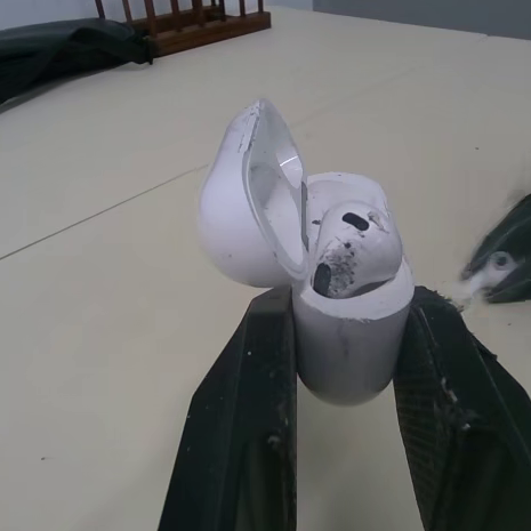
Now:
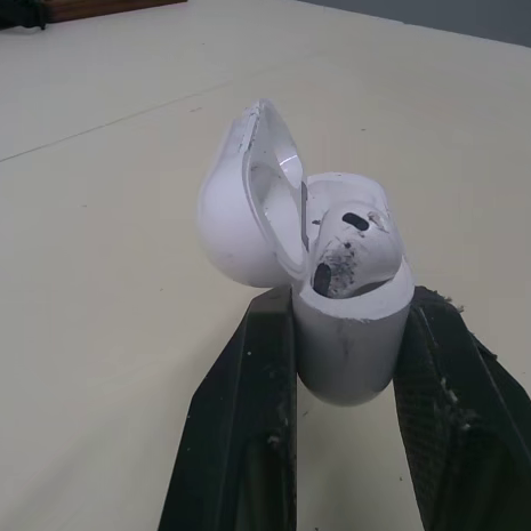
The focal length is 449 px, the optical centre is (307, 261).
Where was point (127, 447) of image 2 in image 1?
hidden
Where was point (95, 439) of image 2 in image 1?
hidden
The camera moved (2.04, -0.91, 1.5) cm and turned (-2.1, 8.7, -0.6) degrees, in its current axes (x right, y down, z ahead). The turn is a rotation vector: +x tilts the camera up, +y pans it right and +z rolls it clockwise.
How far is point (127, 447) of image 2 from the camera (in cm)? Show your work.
In image 1: hidden, so can't triangulate
Depth by eye ≈ 12.2 cm
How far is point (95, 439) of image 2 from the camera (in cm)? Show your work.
In image 1: hidden, so can't triangulate
Depth by eye ≈ 12.3 cm
